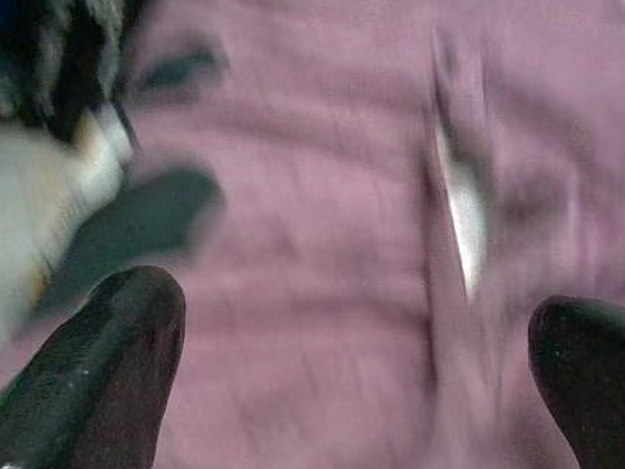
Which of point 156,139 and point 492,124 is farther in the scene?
point 156,139

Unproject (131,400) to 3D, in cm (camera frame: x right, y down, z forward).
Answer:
(-2.4, 2.2, 7.4)

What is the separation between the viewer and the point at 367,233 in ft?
0.676

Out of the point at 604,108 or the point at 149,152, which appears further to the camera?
the point at 149,152

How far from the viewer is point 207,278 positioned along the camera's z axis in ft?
0.609

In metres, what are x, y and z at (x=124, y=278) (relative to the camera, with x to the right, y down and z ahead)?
(-0.030, 0.007, 0.091)

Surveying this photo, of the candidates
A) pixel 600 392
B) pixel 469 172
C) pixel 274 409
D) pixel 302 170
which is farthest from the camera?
pixel 302 170

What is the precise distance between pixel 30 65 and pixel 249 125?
31.81 inches

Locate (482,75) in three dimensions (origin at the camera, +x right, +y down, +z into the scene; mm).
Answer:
(65, -61, 220)

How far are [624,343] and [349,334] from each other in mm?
99

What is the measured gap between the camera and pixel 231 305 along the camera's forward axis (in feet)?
0.576

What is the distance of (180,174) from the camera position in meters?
0.238

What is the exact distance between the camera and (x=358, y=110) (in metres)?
0.287

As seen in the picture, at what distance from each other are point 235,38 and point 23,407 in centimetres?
32.2

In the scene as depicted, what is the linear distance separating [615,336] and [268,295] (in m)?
0.117

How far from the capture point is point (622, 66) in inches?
9.18

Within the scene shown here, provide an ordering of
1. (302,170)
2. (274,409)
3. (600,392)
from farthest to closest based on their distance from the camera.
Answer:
(302,170)
(274,409)
(600,392)

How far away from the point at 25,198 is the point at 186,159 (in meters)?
0.724

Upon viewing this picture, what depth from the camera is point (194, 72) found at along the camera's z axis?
1.048 ft

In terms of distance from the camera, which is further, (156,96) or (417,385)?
(156,96)

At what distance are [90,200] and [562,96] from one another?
7.52 inches

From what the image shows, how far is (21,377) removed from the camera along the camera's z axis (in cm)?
6.6

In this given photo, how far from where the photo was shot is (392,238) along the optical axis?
20.5 cm
